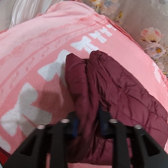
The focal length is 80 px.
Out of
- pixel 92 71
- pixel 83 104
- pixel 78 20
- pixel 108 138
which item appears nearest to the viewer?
pixel 108 138

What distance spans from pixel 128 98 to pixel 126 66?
0.21 meters

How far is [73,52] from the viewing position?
0.24m

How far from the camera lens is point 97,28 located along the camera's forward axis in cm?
42.3

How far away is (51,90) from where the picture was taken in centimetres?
16.5

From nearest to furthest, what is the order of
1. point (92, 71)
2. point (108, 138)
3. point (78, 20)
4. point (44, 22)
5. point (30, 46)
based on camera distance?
point (108, 138), point (92, 71), point (30, 46), point (44, 22), point (78, 20)

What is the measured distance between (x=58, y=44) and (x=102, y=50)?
180mm

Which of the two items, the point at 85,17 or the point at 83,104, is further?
the point at 85,17

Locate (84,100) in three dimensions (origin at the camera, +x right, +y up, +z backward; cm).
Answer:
(0.1, -2.6, -12.5)

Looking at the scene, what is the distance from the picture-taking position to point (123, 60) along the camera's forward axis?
35.4 cm

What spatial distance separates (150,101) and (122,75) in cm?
15.6

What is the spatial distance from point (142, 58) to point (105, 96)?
58.5 centimetres

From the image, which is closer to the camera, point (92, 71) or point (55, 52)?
point (92, 71)

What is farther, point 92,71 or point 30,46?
point 30,46

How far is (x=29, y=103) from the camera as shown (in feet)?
0.44

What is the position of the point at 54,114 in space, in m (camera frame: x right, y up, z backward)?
(-0.057, -0.060, -0.145)

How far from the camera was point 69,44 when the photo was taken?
0.26m

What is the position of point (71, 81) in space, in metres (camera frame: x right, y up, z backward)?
(-0.023, 0.005, -0.151)

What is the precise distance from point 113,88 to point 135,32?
655 mm

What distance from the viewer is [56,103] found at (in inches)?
6.18

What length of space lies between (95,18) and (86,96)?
0.56m

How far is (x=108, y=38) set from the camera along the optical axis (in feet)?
1.36

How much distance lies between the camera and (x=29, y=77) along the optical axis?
0.515 ft
